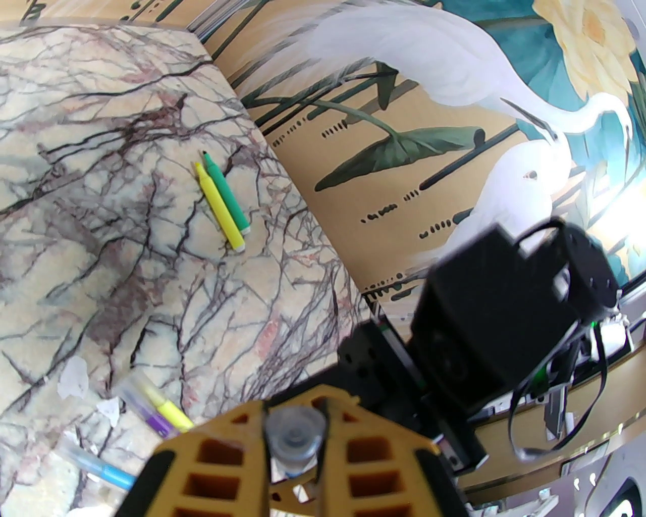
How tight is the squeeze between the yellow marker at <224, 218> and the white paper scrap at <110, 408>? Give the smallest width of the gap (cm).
23.0
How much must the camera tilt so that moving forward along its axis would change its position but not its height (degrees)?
25
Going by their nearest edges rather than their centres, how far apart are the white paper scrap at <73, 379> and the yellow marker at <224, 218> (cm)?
23.1
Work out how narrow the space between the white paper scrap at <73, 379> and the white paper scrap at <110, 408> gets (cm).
1.2
